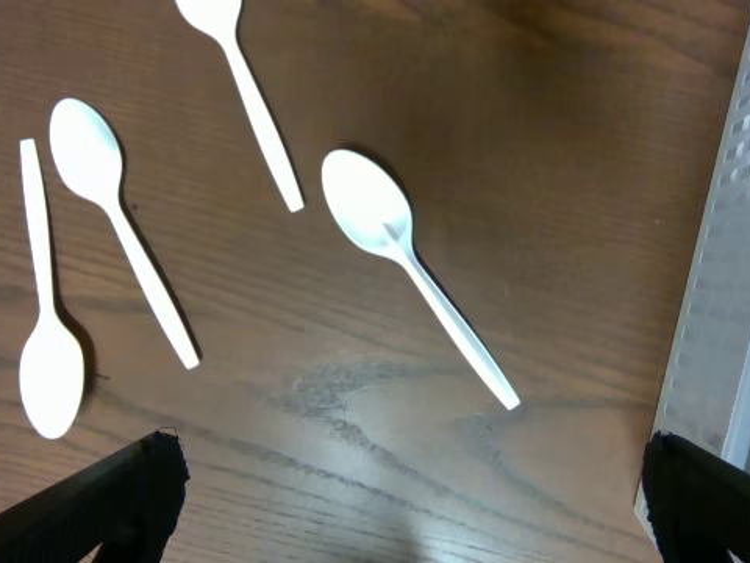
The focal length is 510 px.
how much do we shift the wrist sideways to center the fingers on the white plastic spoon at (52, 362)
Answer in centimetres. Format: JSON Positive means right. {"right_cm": -19.9}
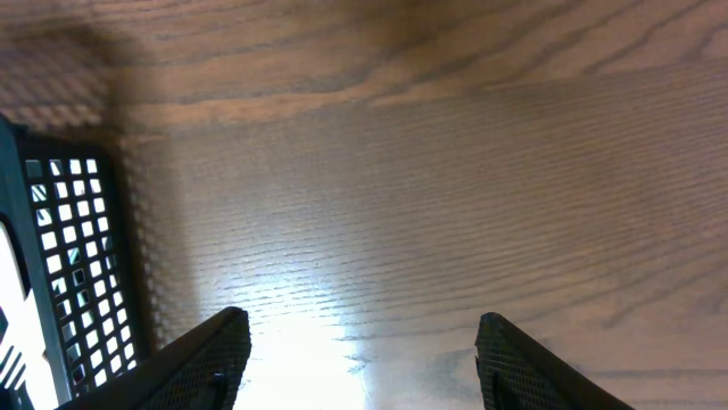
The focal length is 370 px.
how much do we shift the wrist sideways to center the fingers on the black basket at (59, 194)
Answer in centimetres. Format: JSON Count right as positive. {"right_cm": -16.2}
